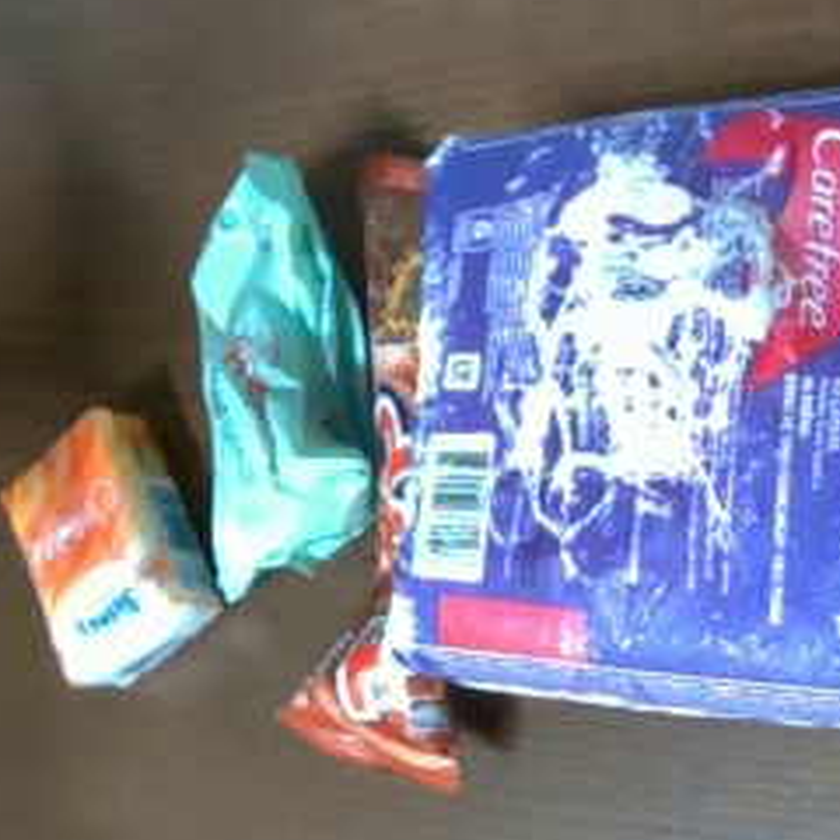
> If the photo were rotated a quarter turn clockwise, would the orange Kleenex pack end up nearer the top or bottom?
A. bottom B. top
B
> In image coordinates where y increases downward, which object has the smaller y value: the orange Kleenex pack or the green packet at column 285, row 330?
A. the green packet B. the orange Kleenex pack
A
> If the orange Kleenex pack were pushed to the left in the image, would it end up nearer the photo's centre?
A. yes B. no
B
